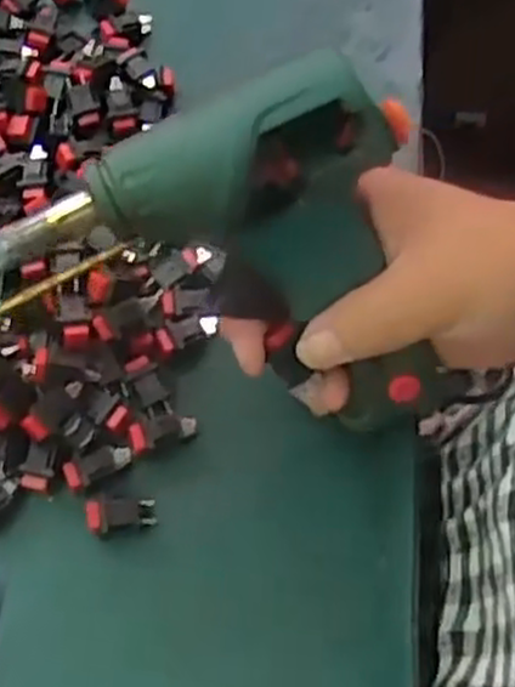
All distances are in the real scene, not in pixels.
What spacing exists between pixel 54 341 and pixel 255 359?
0.274 ft

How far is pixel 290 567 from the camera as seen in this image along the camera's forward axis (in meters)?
0.339

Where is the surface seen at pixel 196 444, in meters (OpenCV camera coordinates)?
(-0.025, 0.038, 0.351)

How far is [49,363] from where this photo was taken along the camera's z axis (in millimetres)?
333

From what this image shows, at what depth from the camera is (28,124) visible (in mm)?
372

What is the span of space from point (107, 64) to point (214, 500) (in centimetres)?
19.5

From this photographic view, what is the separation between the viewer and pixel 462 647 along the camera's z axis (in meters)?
0.335

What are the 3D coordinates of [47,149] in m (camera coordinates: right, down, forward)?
(-0.091, -0.085, 0.373)

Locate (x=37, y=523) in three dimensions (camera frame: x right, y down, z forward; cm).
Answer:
(-8.3, 6.6, 33.5)

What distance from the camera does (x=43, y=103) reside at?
1.222 feet

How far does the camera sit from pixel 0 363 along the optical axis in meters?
0.327

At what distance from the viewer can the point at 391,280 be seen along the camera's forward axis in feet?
0.970

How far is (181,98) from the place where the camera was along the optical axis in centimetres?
40.7

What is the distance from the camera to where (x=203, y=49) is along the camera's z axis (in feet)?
1.346

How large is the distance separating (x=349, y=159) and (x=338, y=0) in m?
0.198
